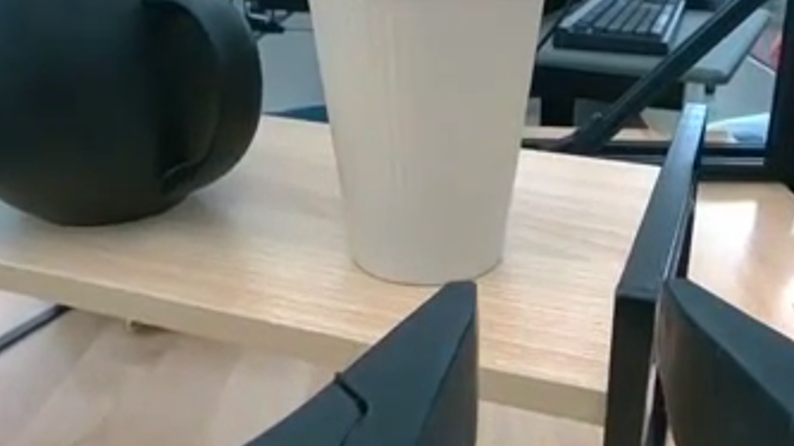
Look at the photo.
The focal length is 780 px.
Loading items starting from the right side of the image, is the dark mug loaded before or after the cup?
(A) after
(B) before
Answer: (A) after
Scanning the photo from its left edge to its right, does the centre come after or before the dark mug?
(A) after
(B) before
Answer: (A) after
